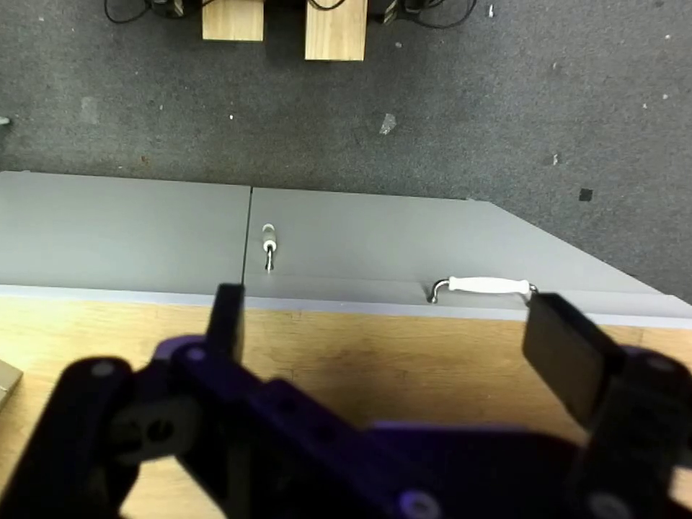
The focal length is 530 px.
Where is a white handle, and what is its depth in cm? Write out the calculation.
Pixel: (488, 285)
Opposite edges: (425, 289), (537, 289)
Size in the image = 537 − 425 = 112 px
Actual size ≈ 14.1 cm
Distance = focal length × actual size / size in the image = 530 × 14.1 / 112 = 66.7 cm
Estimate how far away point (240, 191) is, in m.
1.36
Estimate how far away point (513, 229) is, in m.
1.15
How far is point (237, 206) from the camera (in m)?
1.18
